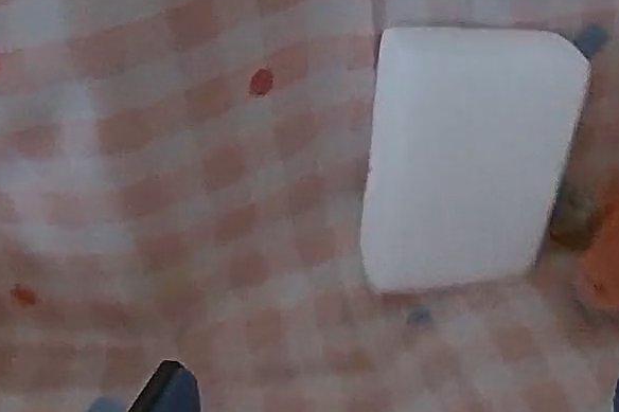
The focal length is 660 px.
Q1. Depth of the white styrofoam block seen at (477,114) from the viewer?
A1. 21.7 cm.

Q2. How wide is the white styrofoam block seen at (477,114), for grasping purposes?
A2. 7.2 cm.

